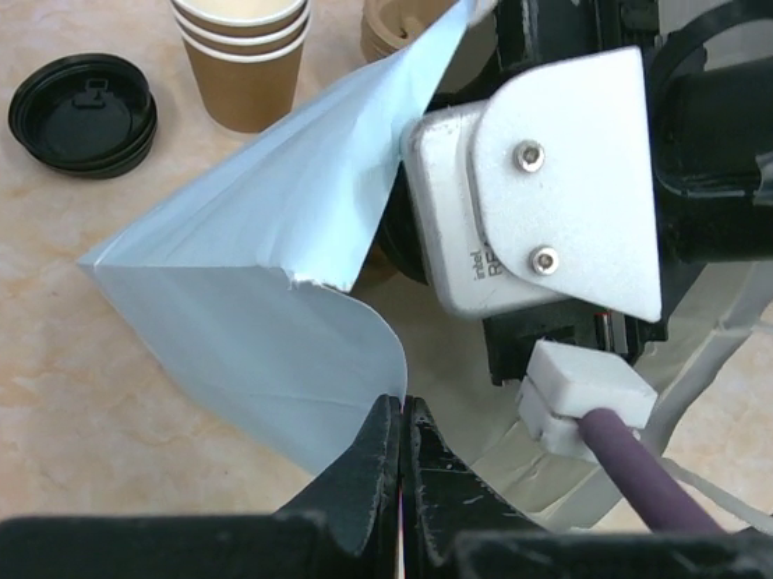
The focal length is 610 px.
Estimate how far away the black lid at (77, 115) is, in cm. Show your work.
Physical size ≈ 9.5 cm
Endpoints: (9, 115), (155, 115)
Size in pixels = 155 - 9 = 146 px
Distance = focal length * physical size / size in pixels = 610 * 9.5 / 146 = 39.7 cm
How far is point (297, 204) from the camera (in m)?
0.142
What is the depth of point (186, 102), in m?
0.456
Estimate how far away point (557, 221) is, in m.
0.115
